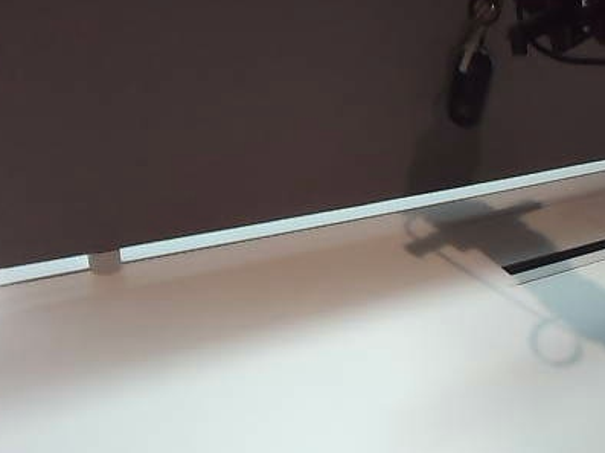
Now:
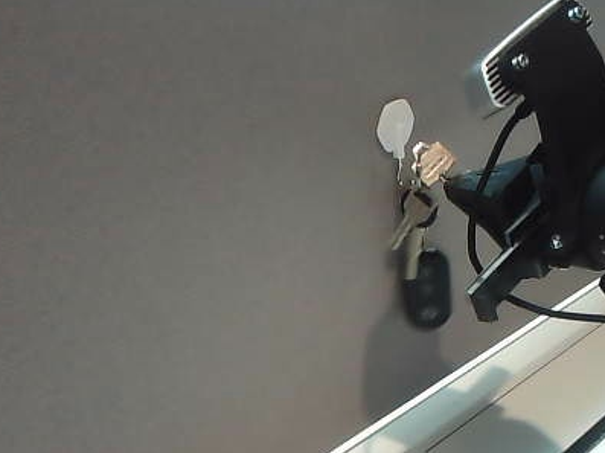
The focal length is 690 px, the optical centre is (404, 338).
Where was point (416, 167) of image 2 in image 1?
out of view
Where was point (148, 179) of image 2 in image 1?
out of view
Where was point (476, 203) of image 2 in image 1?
out of view
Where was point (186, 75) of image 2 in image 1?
out of view
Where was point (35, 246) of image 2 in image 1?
out of view
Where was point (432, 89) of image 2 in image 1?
out of view
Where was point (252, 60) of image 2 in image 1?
out of view
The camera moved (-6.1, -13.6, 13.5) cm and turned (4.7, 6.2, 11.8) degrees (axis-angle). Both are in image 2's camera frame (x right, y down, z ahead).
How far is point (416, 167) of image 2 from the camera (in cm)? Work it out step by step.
Match in image 1: out of view, so can't triangulate
Depth ≈ 45.2 cm
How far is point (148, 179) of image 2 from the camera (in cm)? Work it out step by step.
Match in image 1: out of view, so can't triangulate
Depth ≈ 32.0 cm
